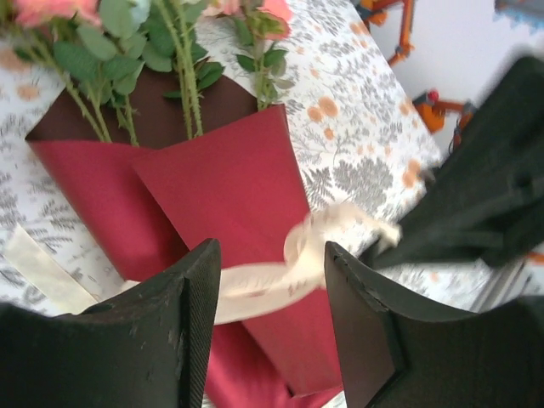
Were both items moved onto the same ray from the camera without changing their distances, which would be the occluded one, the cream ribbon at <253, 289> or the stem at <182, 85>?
The stem.

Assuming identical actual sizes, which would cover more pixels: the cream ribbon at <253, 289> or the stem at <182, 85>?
The cream ribbon.

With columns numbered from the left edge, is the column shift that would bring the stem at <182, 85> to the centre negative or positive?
Positive.

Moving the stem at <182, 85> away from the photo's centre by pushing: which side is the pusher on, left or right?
Right.

